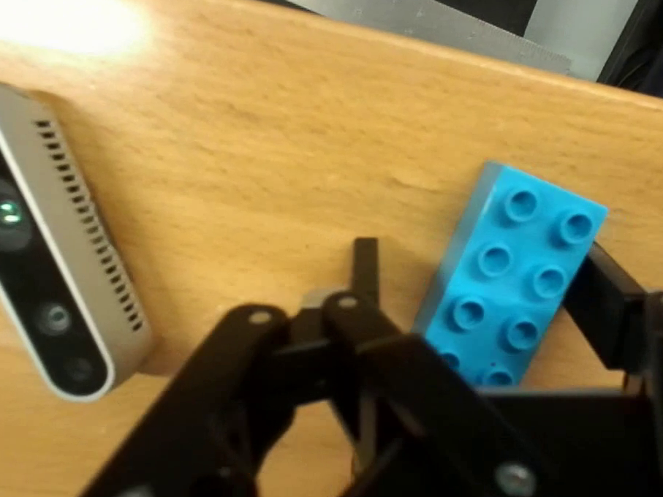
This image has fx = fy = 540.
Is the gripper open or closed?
The gripper appears to be open.
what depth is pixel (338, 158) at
About 0.159 meters
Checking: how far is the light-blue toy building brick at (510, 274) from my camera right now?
About 0.146 meters
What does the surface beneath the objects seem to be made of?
Light-coloured wood
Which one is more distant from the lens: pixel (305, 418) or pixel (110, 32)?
Pixel (305, 418)
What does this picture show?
A black robot gripper reaches over a wooden surface with a light-blue toy building brick on the right and a silver and black camera-like device on the left.
